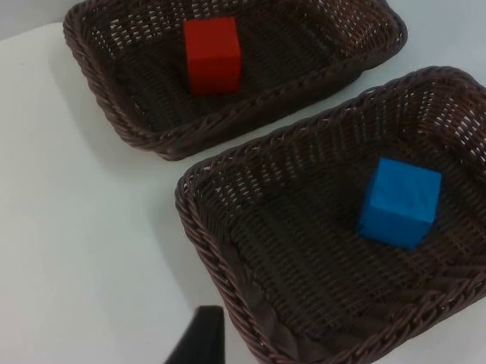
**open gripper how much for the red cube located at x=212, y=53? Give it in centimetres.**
About 4.9 cm, judging by the image.

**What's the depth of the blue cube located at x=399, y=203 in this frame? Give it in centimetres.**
Roughly 41.3 cm from the viewpoint.

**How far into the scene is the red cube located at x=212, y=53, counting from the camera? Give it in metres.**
Depth: 0.483 m.

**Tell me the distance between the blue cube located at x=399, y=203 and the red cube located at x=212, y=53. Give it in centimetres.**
21.3 cm

